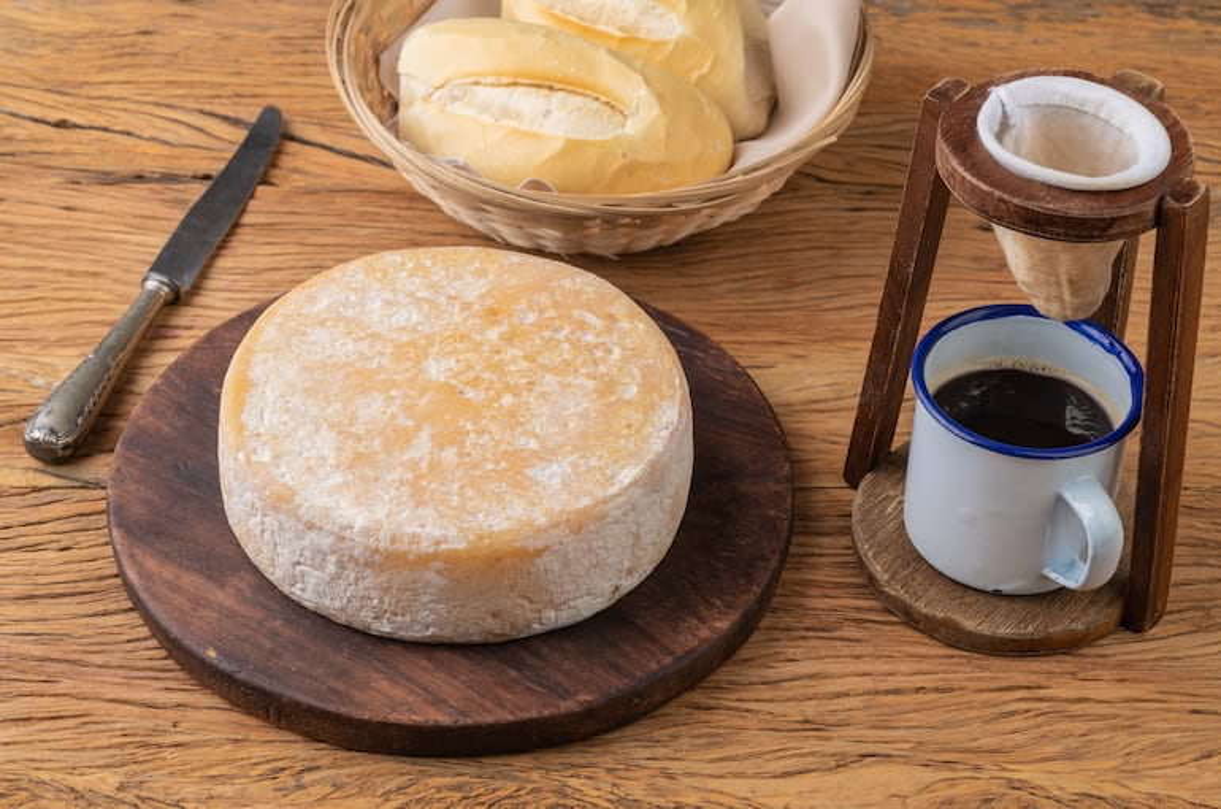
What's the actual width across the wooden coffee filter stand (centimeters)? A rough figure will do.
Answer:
about 10 centimeters
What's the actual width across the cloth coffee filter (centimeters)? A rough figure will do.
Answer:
about 8 centimeters
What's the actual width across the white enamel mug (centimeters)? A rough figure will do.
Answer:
about 7 centimeters
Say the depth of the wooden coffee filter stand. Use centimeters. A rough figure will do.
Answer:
about 72 centimeters
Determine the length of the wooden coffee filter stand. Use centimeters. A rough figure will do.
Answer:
about 19 centimeters
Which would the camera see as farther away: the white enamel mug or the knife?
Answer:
the knife
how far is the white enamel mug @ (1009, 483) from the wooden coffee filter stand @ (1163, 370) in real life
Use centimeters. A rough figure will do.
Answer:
about 6 centimeters
